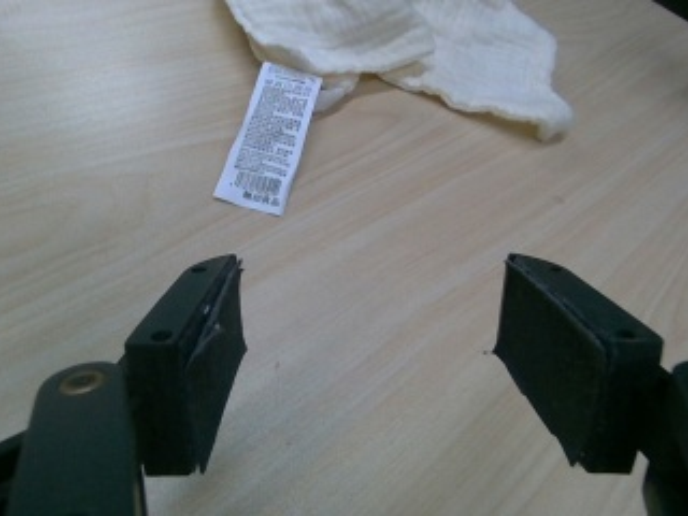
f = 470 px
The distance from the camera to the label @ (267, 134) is eight inches.
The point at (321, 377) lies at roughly six inches from the camera.
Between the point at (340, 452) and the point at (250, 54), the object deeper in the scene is the point at (250, 54).
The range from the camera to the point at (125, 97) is eight inches.
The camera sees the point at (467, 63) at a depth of twelve inches.
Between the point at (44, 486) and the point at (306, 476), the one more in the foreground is the point at (44, 486).
